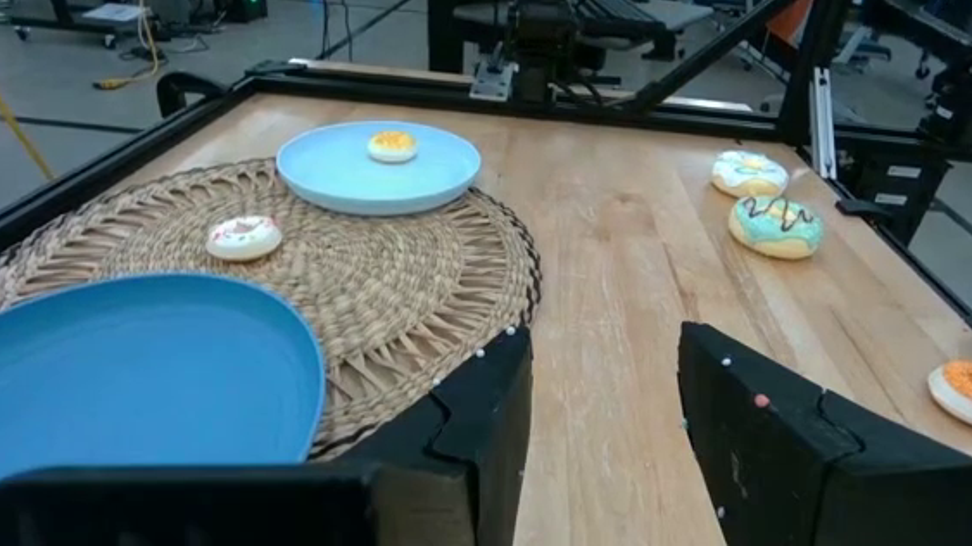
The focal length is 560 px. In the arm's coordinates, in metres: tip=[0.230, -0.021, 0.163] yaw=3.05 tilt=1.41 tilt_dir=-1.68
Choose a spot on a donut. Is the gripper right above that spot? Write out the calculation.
Donut: pixel (776, 227)
Going straight down, the gripper lands: below the image
Offset right in the image ≈ 0.203 m
Offset up in the image ≈ 0.346 m
Image right, in the arm's axes = (cos(yaw), sin(yaw)) = (cos(3.05), sin(3.05)) = (-0.996, 0.091)
Image up, in the arm's axes = (-sin(yaw), cos(yaw)) = (-0.091, -0.996)
Move = offset right * image right + offset up * image up = 0.203 * (-0.996, 0.091) + 0.346 * (-0.091, -0.996) = (-0.234, -0.326) m
Target = tip + move = (0.230, -0.021) + (-0.234, -0.326) = (-0.004, -0.347) m
Length of the move = sqrt((-0.234)^2 + (-0.326)^2) = 0.401 m
Lined up (within 0.02 m)? 0.401 >= 0.02, so no
